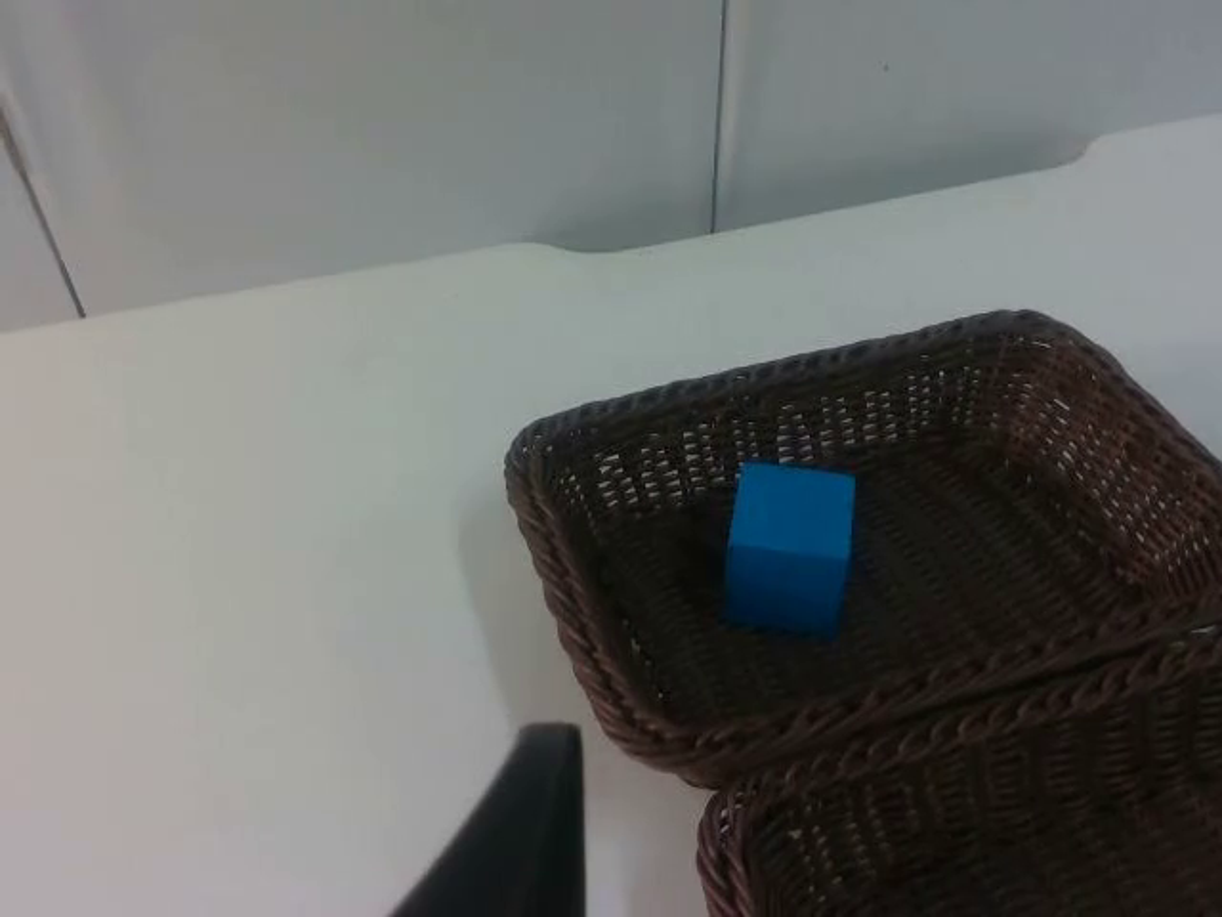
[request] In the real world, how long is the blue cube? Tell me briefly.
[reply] That's around 7 cm.
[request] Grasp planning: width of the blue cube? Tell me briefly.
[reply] I'd put it at 5 cm.
